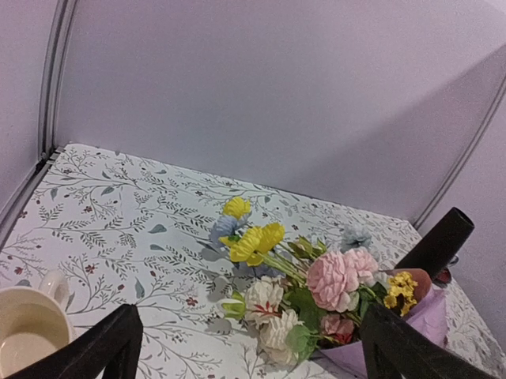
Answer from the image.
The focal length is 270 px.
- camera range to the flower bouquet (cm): 30
